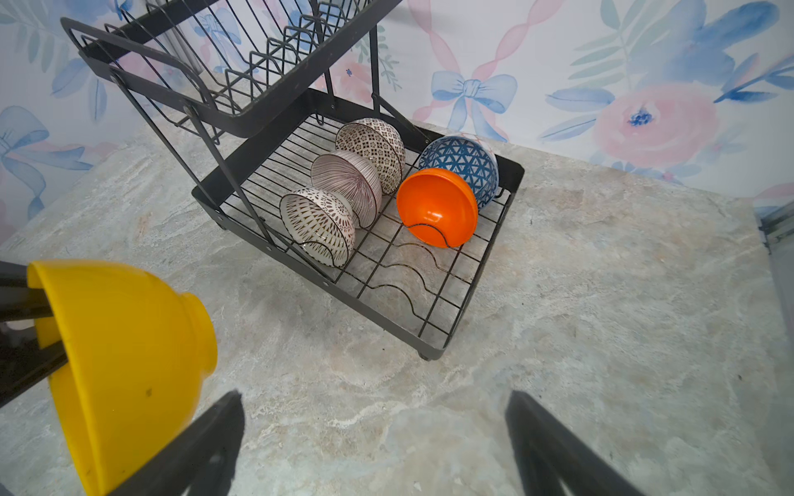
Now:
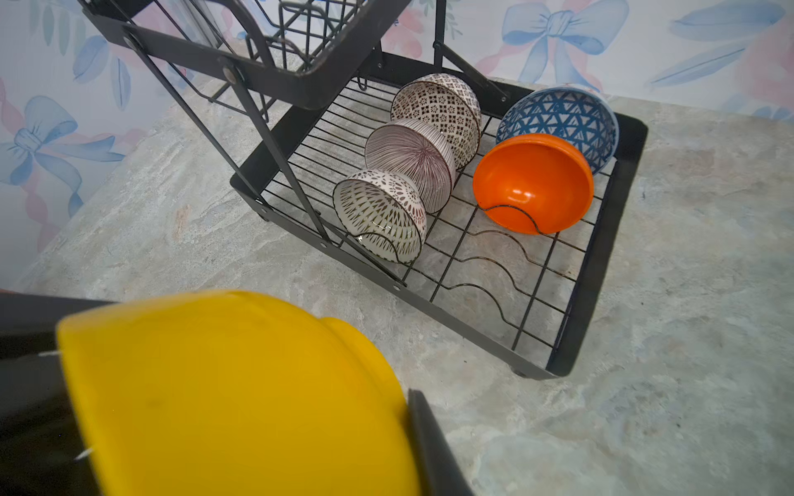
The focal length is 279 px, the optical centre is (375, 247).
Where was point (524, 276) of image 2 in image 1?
[436, 281]
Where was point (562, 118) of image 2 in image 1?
[468, 159]
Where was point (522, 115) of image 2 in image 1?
[438, 154]
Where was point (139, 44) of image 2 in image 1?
[121, 81]
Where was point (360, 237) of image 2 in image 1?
[304, 245]
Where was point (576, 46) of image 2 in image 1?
[486, 106]
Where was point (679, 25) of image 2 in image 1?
[551, 100]
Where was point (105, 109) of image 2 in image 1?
[78, 122]
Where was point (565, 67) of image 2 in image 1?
[480, 120]
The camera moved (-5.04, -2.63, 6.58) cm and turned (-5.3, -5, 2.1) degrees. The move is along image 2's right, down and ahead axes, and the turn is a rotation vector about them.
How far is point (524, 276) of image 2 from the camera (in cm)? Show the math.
Same point in image 1: (436, 281)
Lens distortion: small
With the camera's turn undone = (436, 281) rotated by (5.3, 5, -2.1) degrees = (462, 253)
Parallax in x = 462 - 524 = -62 px
Pixels from centre = 462 - 375 = 87 px
Depth = (focal length * move right - pixels from centre * move ahead) / parallax = (279 * (-5.04) - 87 * 6.58) / (-62) = (-1406.16 - 572.46) / (-62) = -1978.62 / (-62) = 31.9 cm
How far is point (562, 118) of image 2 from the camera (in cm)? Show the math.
Same point in image 1: (468, 159)
Lens distortion: small
With the camera's turn undone = (468, 159) rotated by (5.3, 5, -2.1) degrees = (496, 122)
Parallax in x = 496 - 562 = -66 px
Pixels from centre = 496 - 375 = 121 px
Depth = (focal length * move right - pixels from centre * move ahead) / parallax = (279 * (-5.04) - 121 * 6.58) / (-66) = (-1406.16 - 796.18) / (-66) = -2202.34 / (-66) = 33.4 cm
